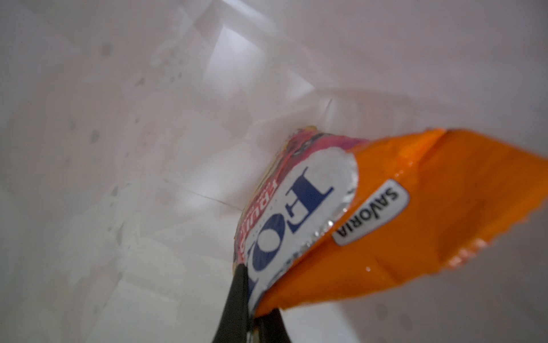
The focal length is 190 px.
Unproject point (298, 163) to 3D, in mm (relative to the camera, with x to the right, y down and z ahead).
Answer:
(16, -4, 85)

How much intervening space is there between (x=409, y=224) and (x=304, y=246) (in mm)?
32

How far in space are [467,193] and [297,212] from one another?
47 mm

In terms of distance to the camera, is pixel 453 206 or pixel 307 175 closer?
pixel 453 206

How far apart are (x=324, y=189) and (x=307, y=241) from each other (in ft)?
0.058

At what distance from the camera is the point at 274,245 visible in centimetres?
7.6

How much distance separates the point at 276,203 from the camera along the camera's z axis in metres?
0.087

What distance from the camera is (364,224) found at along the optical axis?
0.063 meters

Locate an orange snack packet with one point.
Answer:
(385, 226)

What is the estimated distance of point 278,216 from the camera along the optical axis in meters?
0.082

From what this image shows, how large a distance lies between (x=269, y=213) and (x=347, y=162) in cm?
4.2

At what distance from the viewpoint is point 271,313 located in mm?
67

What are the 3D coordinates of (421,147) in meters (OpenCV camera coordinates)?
(0.049, -0.007, 0.059)

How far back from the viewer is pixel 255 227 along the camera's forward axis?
0.096 meters

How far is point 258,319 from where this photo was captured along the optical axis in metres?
0.066

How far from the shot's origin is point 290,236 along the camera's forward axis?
7.2cm
